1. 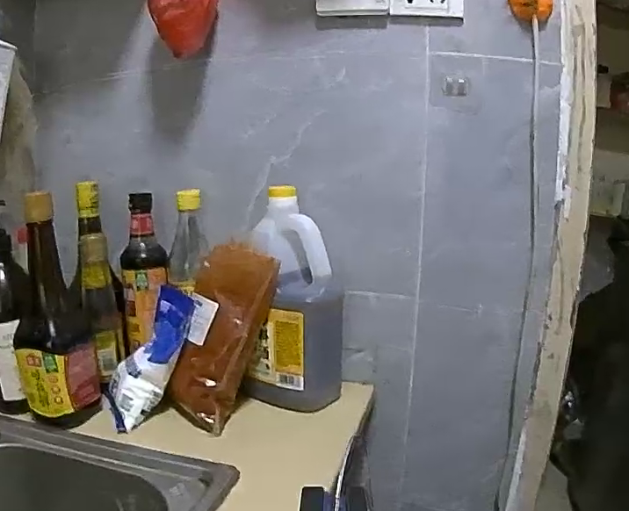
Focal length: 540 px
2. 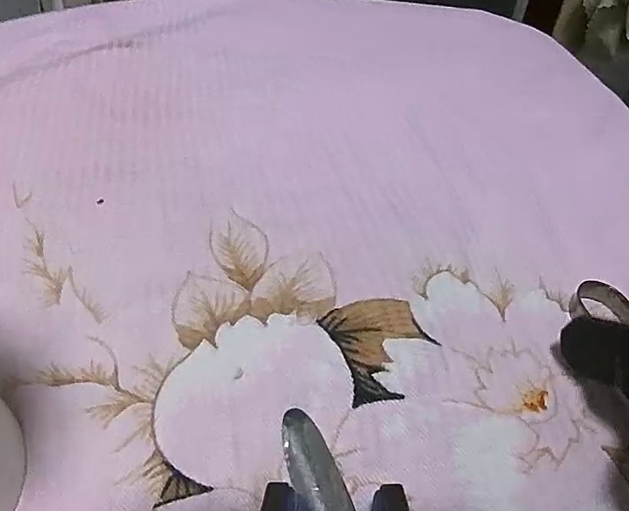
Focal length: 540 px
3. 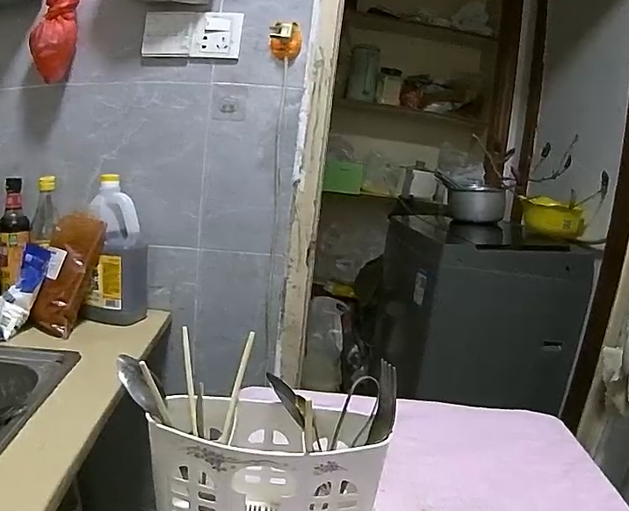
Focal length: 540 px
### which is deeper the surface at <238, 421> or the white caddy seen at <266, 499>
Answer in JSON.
{"estimate": "surface at <238, 421>"}

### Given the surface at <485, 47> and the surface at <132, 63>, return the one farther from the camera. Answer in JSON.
{"estimate": "surface at <485, 47>"}

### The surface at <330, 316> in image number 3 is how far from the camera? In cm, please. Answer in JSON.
{"estimate_cm": 196.4}

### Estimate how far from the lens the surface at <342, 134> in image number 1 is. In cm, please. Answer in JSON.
{"estimate_cm": 63.6}

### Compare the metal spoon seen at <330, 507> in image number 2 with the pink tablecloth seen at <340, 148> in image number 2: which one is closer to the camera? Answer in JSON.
{"estimate": "metal spoon"}

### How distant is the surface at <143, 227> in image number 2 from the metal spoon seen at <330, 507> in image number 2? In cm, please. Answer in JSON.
{"estimate_cm": 10.8}

